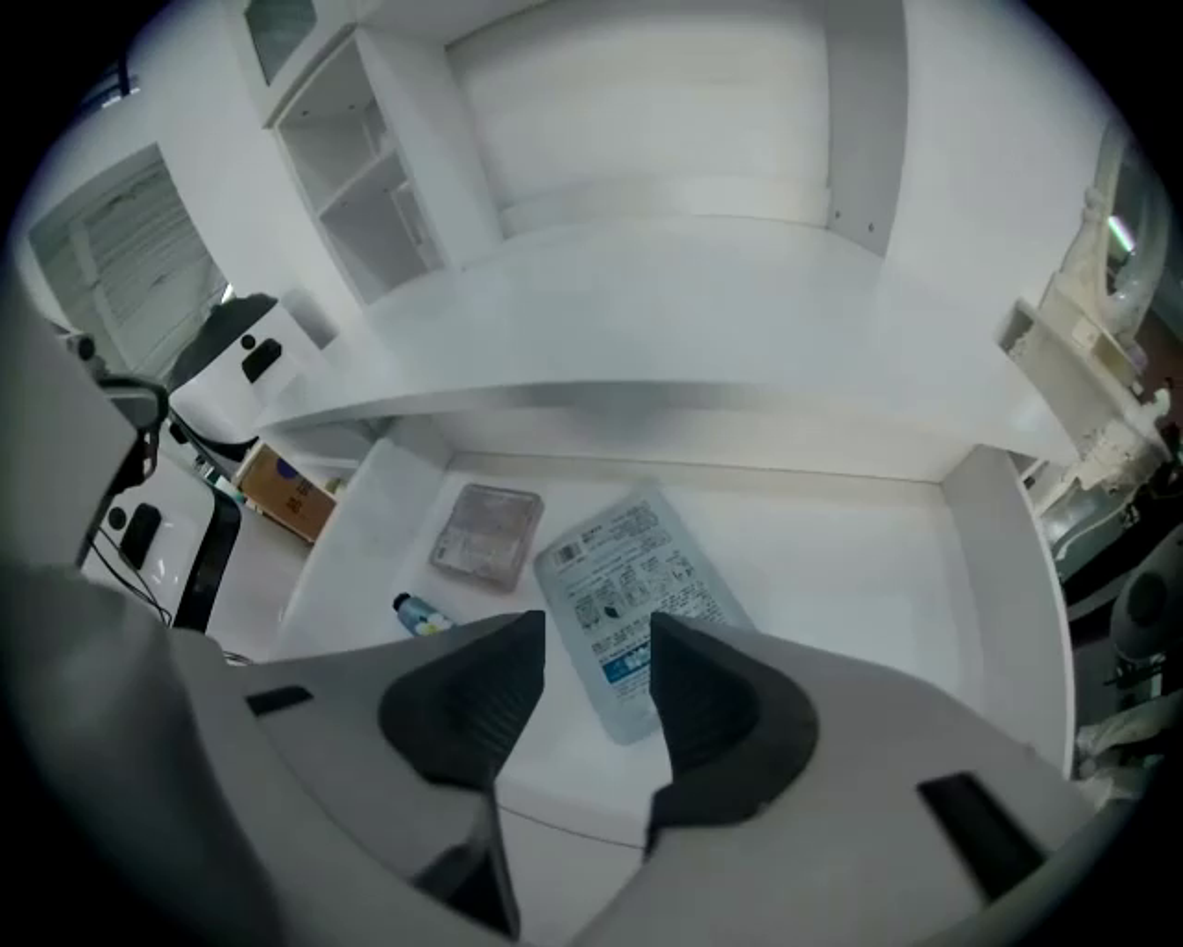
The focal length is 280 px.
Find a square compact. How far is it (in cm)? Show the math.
Location: (487, 537)
Edge pixels: (471, 579), (501, 489)
Apparent size = √((501 − 471)² + (579 − 489)²) = 95 px
Physical size ≈ 8.2 cm
Depth = focal length × physical size / apparent size = 280 × 8.2 / 95 = 24.2 cm
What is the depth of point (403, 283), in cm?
52.9
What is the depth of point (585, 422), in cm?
23.1
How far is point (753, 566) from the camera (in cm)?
18.1
